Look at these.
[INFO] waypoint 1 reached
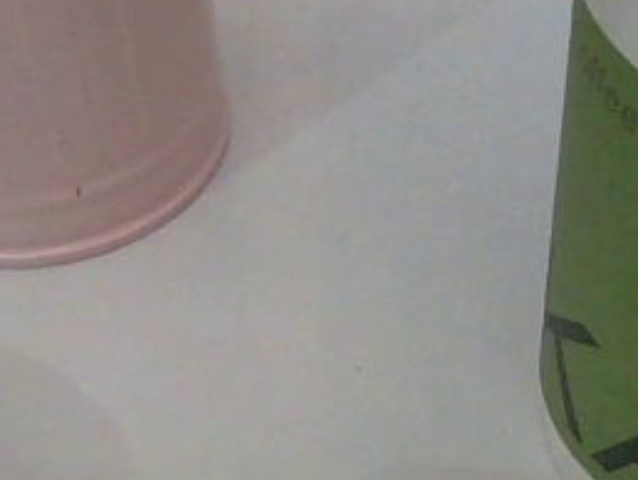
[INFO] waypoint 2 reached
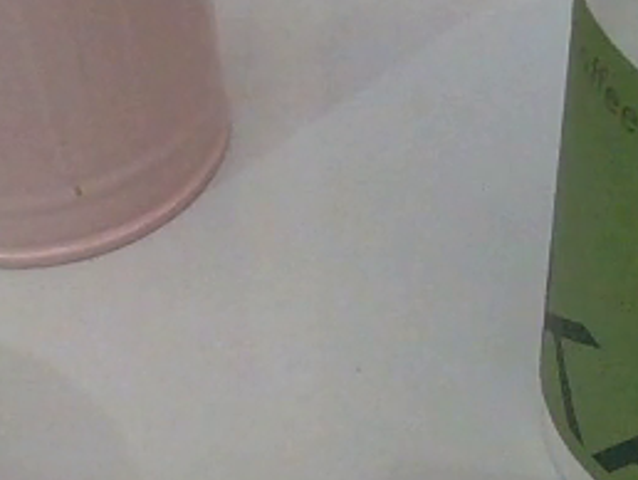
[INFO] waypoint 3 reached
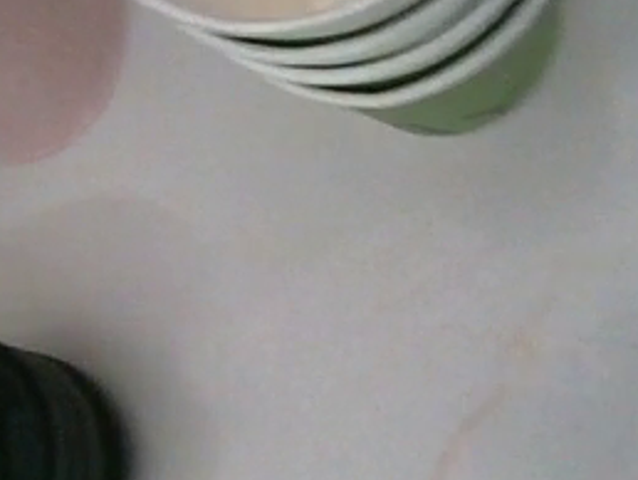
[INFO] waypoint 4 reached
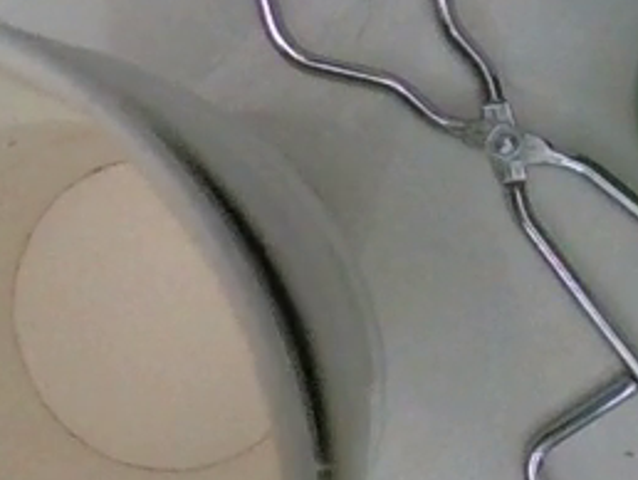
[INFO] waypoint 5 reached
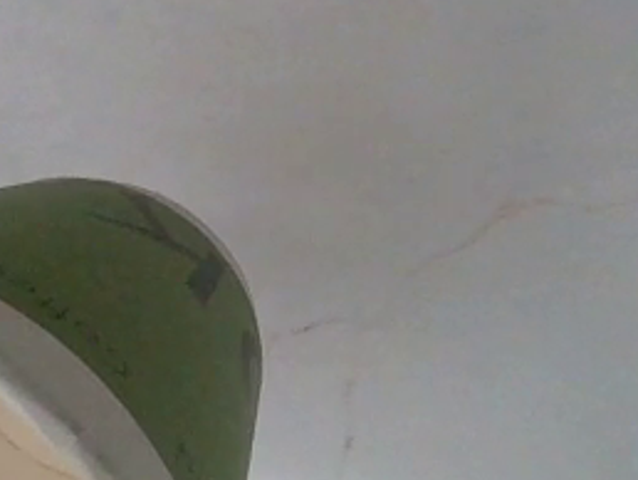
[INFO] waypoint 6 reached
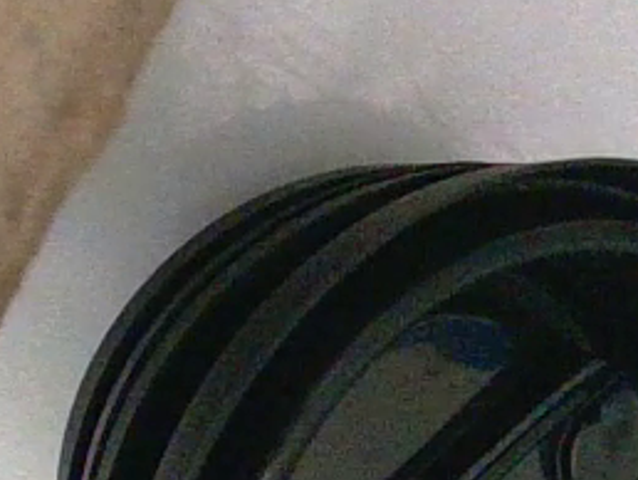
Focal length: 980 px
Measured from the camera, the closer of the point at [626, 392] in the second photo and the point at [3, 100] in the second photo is the point at [626, 392] in the second photo.
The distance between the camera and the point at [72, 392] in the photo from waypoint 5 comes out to 78 mm.
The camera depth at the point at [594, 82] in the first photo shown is 117 mm.
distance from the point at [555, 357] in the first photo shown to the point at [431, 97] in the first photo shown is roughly 110 mm
